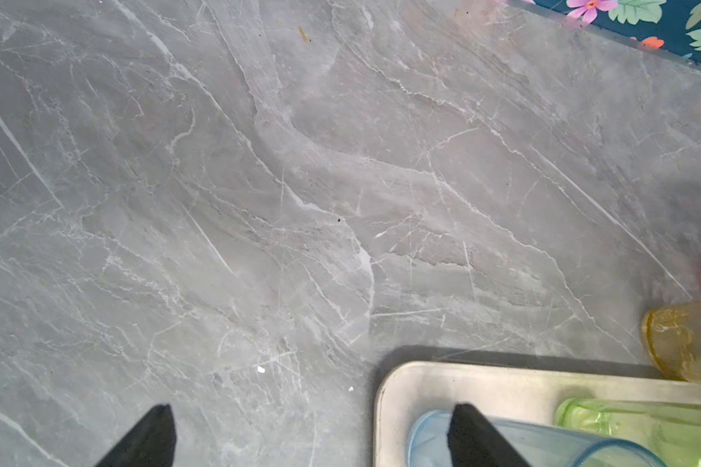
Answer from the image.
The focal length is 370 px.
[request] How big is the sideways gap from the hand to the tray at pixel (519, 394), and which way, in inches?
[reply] Right by 7 in
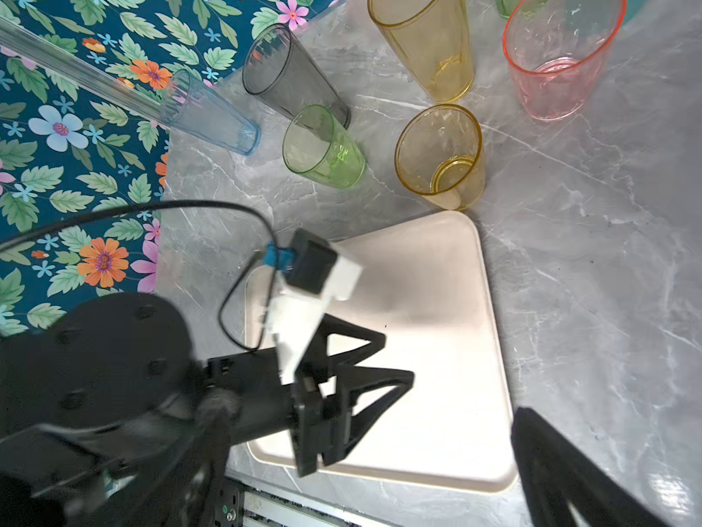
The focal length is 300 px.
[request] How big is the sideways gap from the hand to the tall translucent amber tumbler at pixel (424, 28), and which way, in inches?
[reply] Right by 2 in
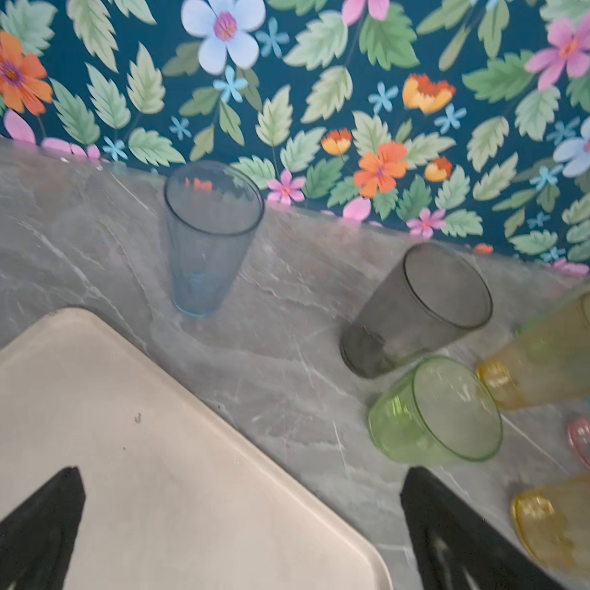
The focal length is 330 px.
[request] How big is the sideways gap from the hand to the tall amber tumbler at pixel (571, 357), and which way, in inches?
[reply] Right by 12 in
